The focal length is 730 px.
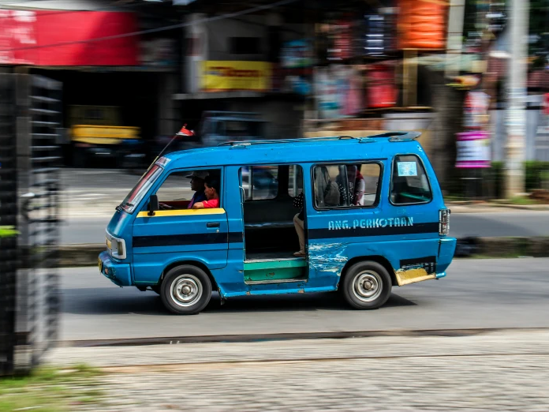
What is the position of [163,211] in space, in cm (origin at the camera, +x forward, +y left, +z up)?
(844, 128, -7)

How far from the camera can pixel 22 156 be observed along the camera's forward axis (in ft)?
16.6

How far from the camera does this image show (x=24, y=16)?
83.0ft

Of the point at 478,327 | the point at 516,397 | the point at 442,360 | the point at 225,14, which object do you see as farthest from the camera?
the point at 225,14

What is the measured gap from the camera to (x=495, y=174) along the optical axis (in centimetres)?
1909

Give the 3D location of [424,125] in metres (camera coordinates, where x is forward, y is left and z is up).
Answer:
(21.14, -4.34, 2.31)

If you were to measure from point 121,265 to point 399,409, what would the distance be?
4528 millimetres

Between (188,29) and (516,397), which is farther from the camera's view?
(188,29)

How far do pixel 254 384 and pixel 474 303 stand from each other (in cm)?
477

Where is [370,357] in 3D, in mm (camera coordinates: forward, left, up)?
(6184, -810, -1278)

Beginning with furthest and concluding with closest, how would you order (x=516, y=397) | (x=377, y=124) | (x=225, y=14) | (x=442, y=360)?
(x=225, y=14) > (x=377, y=124) > (x=442, y=360) > (x=516, y=397)

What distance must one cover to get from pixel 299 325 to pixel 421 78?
15415 mm

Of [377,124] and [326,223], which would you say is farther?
[377,124]

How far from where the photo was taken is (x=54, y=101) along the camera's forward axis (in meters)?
5.16

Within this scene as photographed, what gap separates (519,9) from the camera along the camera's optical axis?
1784cm

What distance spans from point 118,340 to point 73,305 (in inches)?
71.5

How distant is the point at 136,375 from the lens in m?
5.48

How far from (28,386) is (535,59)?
1982cm

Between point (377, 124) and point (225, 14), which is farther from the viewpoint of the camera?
point (225, 14)

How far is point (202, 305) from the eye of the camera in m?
8.52

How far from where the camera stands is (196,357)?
252 inches

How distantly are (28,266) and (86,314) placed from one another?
3.56m

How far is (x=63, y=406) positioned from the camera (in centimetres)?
455
